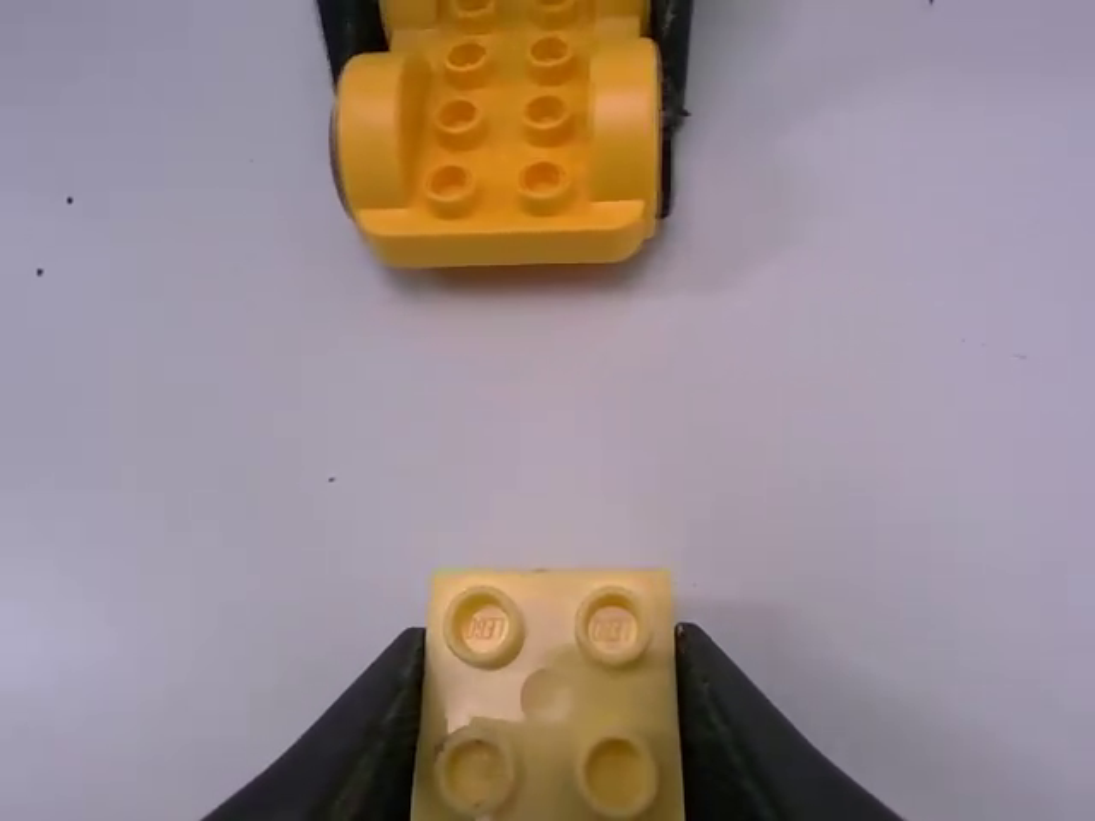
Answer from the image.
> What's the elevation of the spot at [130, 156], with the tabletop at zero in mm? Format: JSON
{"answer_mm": 0}
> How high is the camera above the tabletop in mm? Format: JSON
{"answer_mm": 109}
